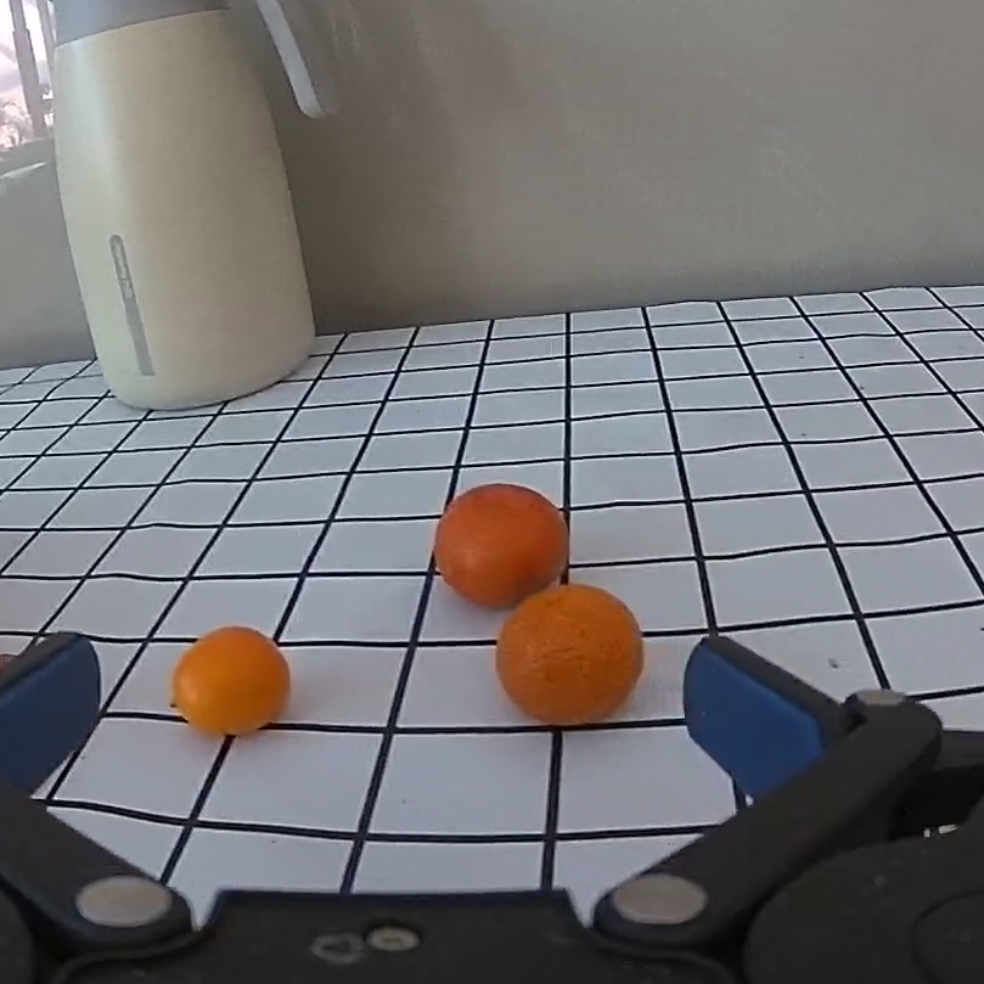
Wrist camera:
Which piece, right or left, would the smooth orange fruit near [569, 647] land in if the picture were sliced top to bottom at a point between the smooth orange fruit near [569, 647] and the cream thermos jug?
right
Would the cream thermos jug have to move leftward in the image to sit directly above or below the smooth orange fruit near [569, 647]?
no
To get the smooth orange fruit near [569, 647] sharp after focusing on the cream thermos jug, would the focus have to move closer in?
yes
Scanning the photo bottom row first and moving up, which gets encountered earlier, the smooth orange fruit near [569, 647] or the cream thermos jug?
the smooth orange fruit
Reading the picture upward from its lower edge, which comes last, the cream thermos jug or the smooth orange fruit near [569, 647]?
the cream thermos jug
